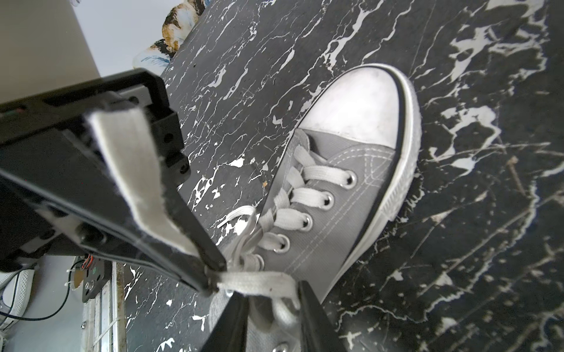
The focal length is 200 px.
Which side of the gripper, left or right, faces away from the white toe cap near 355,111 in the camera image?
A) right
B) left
B) left
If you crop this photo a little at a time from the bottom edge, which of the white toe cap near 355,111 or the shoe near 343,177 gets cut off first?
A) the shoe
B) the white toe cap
A) the shoe
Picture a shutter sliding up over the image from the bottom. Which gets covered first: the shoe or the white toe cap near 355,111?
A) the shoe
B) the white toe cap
A) the shoe
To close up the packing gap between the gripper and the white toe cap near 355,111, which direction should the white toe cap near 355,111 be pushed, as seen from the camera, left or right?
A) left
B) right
A) left
